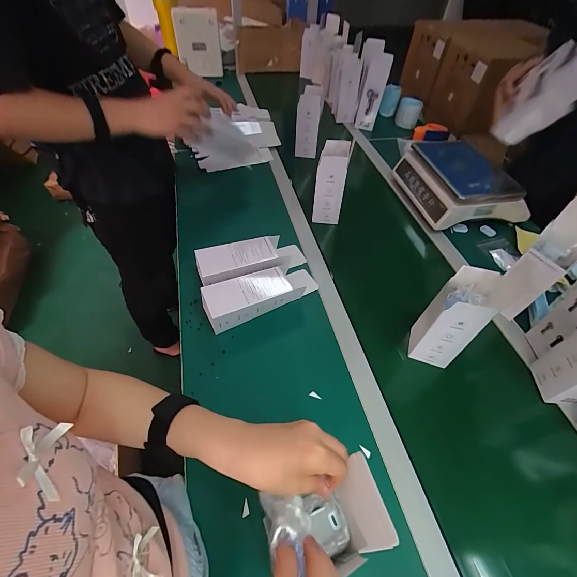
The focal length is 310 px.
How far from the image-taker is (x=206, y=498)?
438 millimetres

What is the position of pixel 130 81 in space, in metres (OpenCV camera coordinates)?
(-0.354, -0.462, 0.701)

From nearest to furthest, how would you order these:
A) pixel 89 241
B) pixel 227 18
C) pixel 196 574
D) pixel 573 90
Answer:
pixel 196 574, pixel 573 90, pixel 227 18, pixel 89 241

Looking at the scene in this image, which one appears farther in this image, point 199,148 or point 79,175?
point 199,148

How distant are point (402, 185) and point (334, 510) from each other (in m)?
0.845

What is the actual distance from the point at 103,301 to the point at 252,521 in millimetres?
1879

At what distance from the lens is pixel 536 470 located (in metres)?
0.620

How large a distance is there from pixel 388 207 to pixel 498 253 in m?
0.353

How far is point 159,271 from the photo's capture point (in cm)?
91.4

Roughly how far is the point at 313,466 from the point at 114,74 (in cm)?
85.3

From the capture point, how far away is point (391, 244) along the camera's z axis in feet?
3.070

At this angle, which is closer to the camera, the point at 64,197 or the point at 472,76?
the point at 472,76

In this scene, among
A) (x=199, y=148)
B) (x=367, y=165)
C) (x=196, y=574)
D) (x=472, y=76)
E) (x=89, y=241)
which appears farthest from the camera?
(x=89, y=241)

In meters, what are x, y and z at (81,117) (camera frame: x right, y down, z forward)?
(-0.363, -0.301, 0.550)

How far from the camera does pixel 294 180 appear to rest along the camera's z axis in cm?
118.0

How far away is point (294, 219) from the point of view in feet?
2.975

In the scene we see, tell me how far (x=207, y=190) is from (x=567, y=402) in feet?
3.158

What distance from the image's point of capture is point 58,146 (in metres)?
0.683

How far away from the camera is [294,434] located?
0.933 feet

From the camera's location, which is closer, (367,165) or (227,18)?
(367,165)

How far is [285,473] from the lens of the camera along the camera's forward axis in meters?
0.274

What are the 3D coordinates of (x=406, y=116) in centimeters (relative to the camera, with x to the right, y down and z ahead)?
(44.1, -64.3, 116.8)

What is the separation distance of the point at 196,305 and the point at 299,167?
0.688 metres
